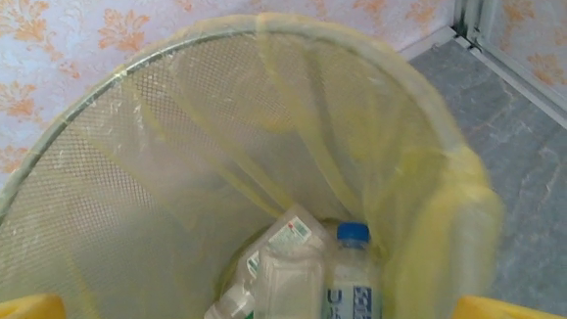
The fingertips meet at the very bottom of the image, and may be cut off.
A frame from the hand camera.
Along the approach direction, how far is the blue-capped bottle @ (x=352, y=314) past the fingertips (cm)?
18.6 cm
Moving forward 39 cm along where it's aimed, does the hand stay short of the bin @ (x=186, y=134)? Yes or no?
no
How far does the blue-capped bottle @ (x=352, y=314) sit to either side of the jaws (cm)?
8.5 cm right
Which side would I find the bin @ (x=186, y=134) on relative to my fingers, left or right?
left
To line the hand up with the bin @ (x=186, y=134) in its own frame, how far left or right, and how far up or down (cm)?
5.6 cm left, 3.4 cm down
